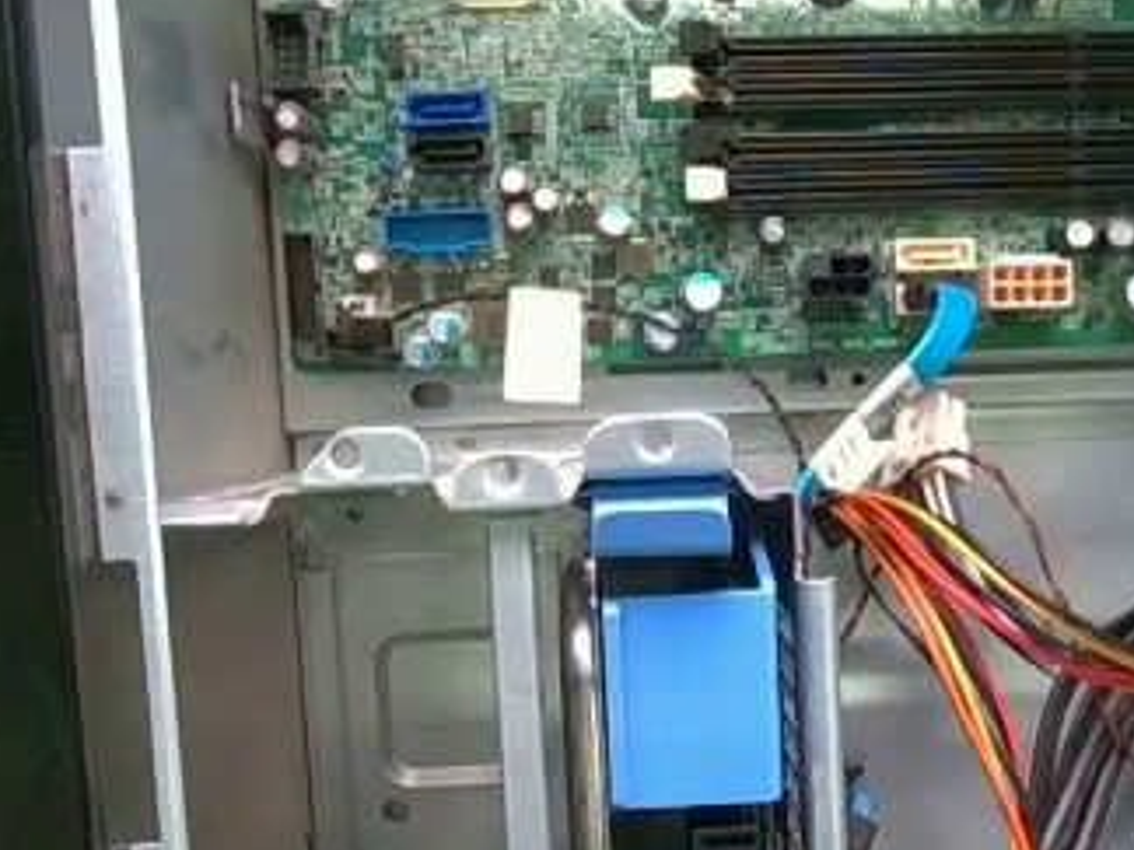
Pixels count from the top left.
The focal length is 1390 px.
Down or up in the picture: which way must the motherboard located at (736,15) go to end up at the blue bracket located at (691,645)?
Down
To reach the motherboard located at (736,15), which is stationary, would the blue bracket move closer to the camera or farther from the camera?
Farther
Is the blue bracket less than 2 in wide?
Yes
